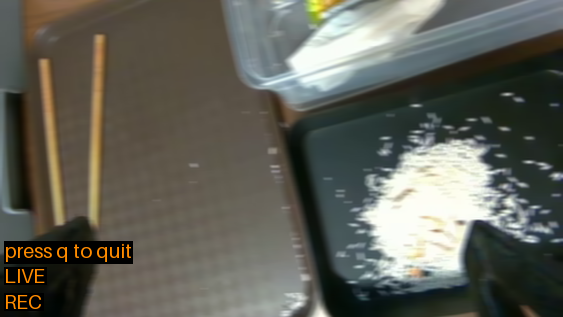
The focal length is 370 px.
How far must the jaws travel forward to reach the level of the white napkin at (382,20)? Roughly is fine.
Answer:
29 cm
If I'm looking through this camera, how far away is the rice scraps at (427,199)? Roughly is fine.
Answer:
34 cm
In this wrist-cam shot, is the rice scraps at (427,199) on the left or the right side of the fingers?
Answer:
Right
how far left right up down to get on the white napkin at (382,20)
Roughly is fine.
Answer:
Right 10 cm / up 1 cm
